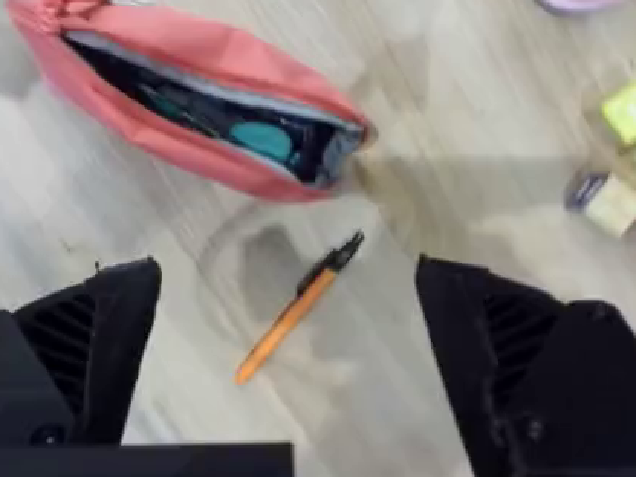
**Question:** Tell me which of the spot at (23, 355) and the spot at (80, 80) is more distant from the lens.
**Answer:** The spot at (80, 80).

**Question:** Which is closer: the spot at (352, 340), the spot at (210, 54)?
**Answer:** The spot at (210, 54).

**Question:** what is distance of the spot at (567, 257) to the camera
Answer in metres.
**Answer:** 0.403 m.

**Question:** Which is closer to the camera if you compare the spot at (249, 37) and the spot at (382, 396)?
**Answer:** The spot at (249, 37).

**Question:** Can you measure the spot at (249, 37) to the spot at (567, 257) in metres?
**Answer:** 0.263 m.

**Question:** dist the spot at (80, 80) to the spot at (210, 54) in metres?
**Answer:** 0.075 m.

